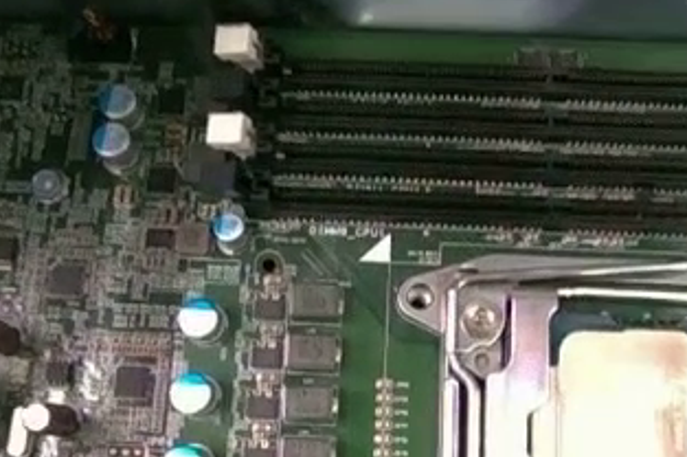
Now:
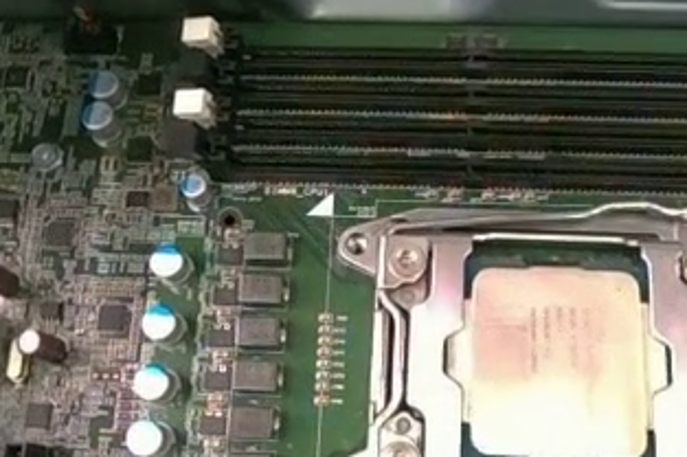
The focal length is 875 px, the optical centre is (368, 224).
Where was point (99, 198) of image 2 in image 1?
[114, 237]
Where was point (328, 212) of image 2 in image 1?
[384, 257]
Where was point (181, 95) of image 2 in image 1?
[215, 121]
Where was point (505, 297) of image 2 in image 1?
[597, 365]
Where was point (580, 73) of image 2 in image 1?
[675, 98]
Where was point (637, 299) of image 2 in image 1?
out of view
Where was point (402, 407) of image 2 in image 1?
out of view
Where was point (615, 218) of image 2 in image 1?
out of view
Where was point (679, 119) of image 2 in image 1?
out of view
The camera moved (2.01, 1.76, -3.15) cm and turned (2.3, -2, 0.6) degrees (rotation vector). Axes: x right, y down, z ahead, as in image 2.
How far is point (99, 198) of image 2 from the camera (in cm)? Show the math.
Match in image 1: (114, 237)
Lens distortion: small
Without the rotation = (114, 237) rotated by (-2.3, 2, -0.6) degrees = (147, 274)
Disparity in y = 274 − 198 = 76 px
Pixels from centre = 274 − 224 = 50 px
Depth = (focal length × move down − pixels from centre × move ahead) ÷ disparity = (875 × 1.76 − 50 × (-3.15)) ÷ 76 = (1540 − (-157.5)) ÷ 76 = 1697.5 ÷ 76 = 22.3 cm
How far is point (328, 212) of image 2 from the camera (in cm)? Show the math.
Match in image 1: (384, 257)
Lens distortion: small
Without the rotation = (384, 257) rotated by (-2.3, 2, -0.6) degrees = (415, 292)
Disparity in x = 415 − 328 = 87 px
Pixels from centre = 415 − 368 = 47 px
Depth = (focal length × move right − pixels from centre × move ahead) ÷ disparity = (875 × 2.01 − 47 × (-3.15)) ÷ 87 = (1758.75 − (-148.05)) ÷ 87 = 1906.8 ÷ 87 = 21.9 cm
